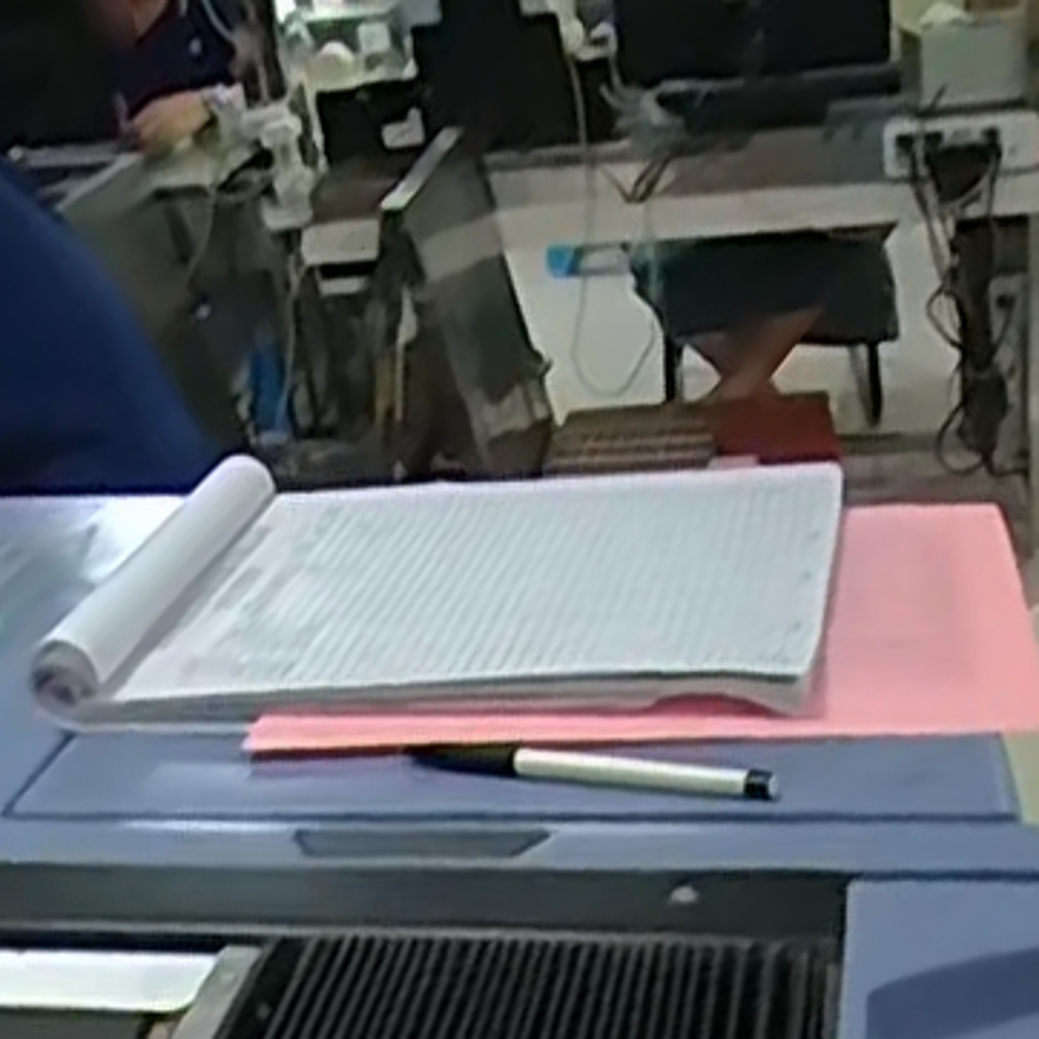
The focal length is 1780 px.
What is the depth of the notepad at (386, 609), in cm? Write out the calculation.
Edge pixels: (41, 643), (827, 628)
Physical span ≈ 34.3 cm
Span in the image = √((827 − 41)² + (643 − 628)²) = 786 px
Distance from the camera = focal length × physical span ÷ span in the image = 1780 × 34.3 ÷ 786 = 77.7 cm
